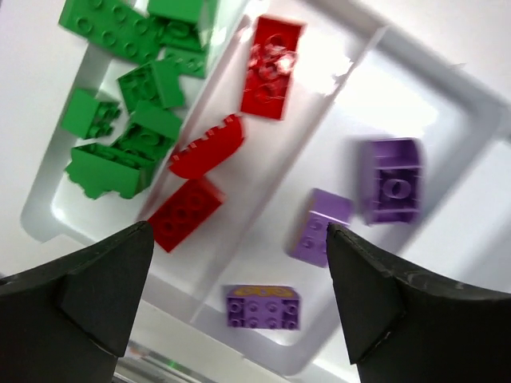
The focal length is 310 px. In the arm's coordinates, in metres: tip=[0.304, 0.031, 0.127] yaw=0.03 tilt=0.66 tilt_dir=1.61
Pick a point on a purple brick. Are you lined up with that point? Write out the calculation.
Purple brick: at (327, 207)
Where the gripper would land if lowered straight down: (244, 184)
Error right in the picture ≈ 0.064 m
Error up in the picture ≈ -0.014 m
Picture right, in the arm's axes = (cos(yaw), sin(yaw)) = (cos(0.03), sin(0.03)) = (1.000, 0.030)
Picture up, in the arm's axes = (-sin(yaw), cos(yaw)) = (-0.030, 1.000)
Move = error right × picture right + error up × picture up = 0.064 × (1.000, 0.030) + (-0.014) × (-0.030, 1.000) = (0.064, -0.012) m
New position = tip + move = (0.304, 0.031) + (0.064, -0.012) = (0.368, 0.019) m
Length of the move = √(0.064² + (-0.012)²) = 0.065 m
Lined up (within 0.02 m)? 0.065 ≥ 0.02, so no
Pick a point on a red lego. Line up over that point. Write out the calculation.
Red lego: at (272, 60)
Where the gripper would land if lowered straight down: (244, 184)
Error right in the picture ≈ 0.020 m
Error up in the picture ≈ 0.091 m
Picture right, in the arm's axes = (cos(yaw), sin(yaw)) = (cos(0.03), sin(0.03)) = (1.000, 0.030)
Picture up, in the arm's axes = (-sin(yaw), cos(yaw)) = (-0.030, 1.000)
Move = error right × picture right + error up × picture up = 0.020 × (1.000, 0.030) + 0.091 × (-0.030, 1.000) = (0.017, 0.092) m
New position = tip + move = (0.304, 0.031) + (0.017, 0.092) = (0.321, 0.123) m
Length of the move = √(0.017² + 0.092²) = 0.094 m
Lined up already (within 0.02 m)? 0.094 ≥ 0.02, so no
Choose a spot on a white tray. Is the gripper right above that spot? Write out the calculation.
White tray: at (400, 92)
Where the gripper would land if lowered straight down: (244, 184)
Error right in the picture ≈ 0.115 m
Error up in the picture ≈ 0.073 m
Picture right, in the arm's axes = (cos(yaw), sin(yaw)) = (cos(0.03), sin(0.03)) = (1.000, 0.030)
Picture up, in the arm's axes = (-sin(yaw), cos(yaw)) = (-0.030, 1.000)
Move = error right × picture right + error up × picture up = 0.115 × (1.000, 0.030) + 0.073 × (-0.030, 1.000) = (0.113, 0.076) m
New position = tip + move = (0.304, 0.031) + (0.113, 0.076) = (0.417, 0.107) m
Length of the move = √(0.113² + 0.076²) = 0.136 m
Lined up (within 0.02 m)? 0.136 ≥ 0.02, so no
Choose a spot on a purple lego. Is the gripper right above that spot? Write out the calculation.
Purple lego: at (254, 306)
Where the gripper would land if lowered straight down: (244, 184)
Error right in the picture ≈ 0.008 m
Error up in the picture ≈ -0.103 m
Picture right, in the arm's axes = (cos(yaw), sin(yaw)) = (cos(0.03), sin(0.03)) = (1.000, 0.030)
Picture up, in the arm's axes = (-sin(yaw), cos(yaw)) = (-0.030, 1.000)
Move = error right × picture right + error up × picture up = 0.008 × (1.000, 0.030) + (-0.103) × (-0.030, 1.000) = (0.011, -0.103) m
New position = tip + move = (0.304, 0.031) + (0.011, -0.103) = (0.315, -0.072) m
Length of the move = √(0.011² + (-0.103)²) = 0.104 m
Lined up (within 0.02 m)? 0.104 ≥ 0.02, so no
